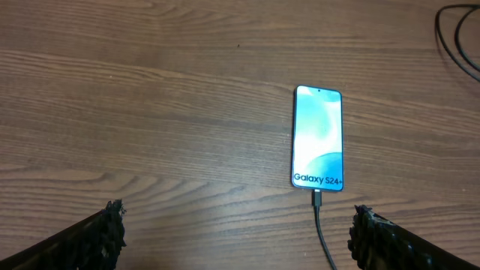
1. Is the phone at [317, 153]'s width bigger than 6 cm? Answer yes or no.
Yes
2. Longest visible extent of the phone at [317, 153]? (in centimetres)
15.6
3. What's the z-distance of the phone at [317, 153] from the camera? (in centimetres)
35.1
